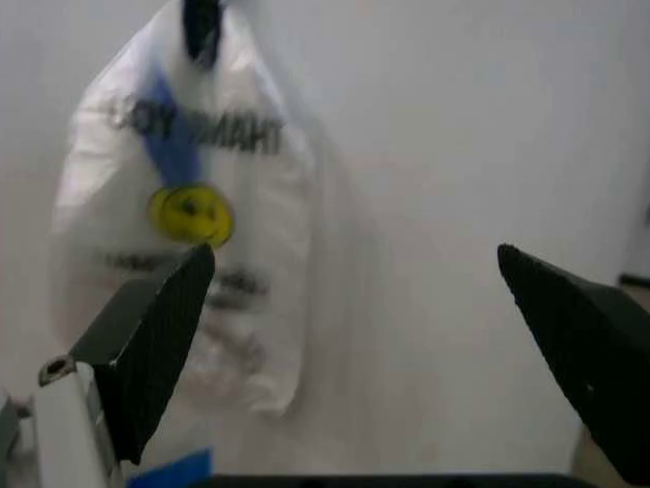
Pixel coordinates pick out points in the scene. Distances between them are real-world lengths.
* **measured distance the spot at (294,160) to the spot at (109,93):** 0.234 m
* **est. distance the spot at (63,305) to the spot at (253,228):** 0.251 m
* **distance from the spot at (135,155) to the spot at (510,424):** 0.533 m
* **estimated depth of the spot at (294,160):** 0.384 m
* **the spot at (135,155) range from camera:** 0.408 m
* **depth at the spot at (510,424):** 0.431 m
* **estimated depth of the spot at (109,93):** 0.399 m
